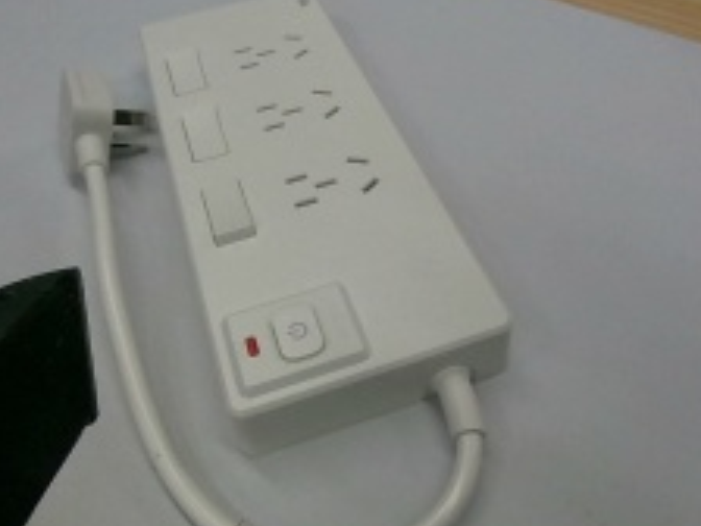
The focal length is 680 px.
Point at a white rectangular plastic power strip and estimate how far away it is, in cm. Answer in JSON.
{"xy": [352, 302], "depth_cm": 20.6}
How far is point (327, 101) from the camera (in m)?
0.27
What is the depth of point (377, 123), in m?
0.26
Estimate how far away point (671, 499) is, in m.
0.18
